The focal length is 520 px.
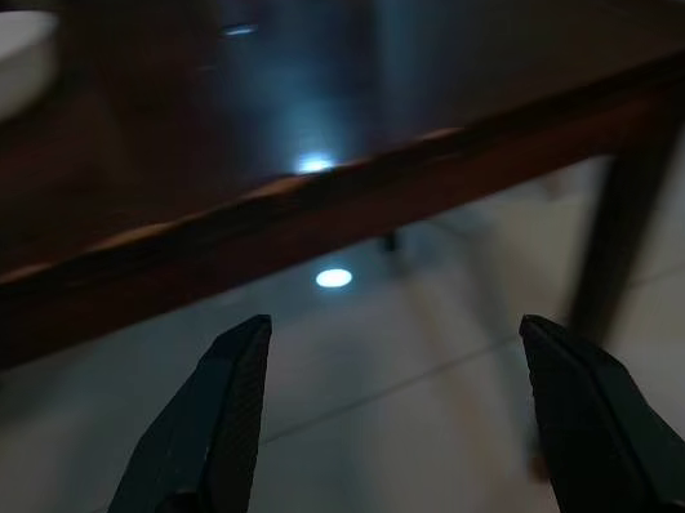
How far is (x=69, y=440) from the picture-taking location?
36.24 inches

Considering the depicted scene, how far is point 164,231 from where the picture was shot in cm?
23.2

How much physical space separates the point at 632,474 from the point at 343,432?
0.84 metres

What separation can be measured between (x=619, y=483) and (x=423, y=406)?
33.14 inches

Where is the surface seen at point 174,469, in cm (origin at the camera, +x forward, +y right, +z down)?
(6.8, -2.2, 2.8)

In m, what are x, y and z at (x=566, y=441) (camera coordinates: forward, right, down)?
(0.086, 0.037, 0.031)

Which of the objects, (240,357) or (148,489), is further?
(240,357)

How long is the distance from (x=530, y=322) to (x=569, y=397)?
0.069 feet

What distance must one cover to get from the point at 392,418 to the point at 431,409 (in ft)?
0.22

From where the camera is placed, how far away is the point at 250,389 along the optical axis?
0.295 ft

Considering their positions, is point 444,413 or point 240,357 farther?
point 444,413

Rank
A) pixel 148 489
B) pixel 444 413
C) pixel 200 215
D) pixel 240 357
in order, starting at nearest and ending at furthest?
1. pixel 148 489
2. pixel 240 357
3. pixel 200 215
4. pixel 444 413

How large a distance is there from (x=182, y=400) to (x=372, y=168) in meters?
0.19

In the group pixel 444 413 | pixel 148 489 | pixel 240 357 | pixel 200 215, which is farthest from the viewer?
pixel 444 413

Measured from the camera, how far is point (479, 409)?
2.803 feet

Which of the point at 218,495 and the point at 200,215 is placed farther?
the point at 200,215

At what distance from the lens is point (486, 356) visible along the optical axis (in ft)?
3.09

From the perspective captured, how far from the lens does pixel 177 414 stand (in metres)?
0.08

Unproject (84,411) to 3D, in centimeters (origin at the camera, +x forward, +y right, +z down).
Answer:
(97.1, -48.4, 29.2)

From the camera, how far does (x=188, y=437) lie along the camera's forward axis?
0.07m

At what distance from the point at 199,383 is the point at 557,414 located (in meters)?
0.06

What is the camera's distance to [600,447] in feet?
0.25

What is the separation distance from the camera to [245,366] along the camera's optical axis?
0.292 ft
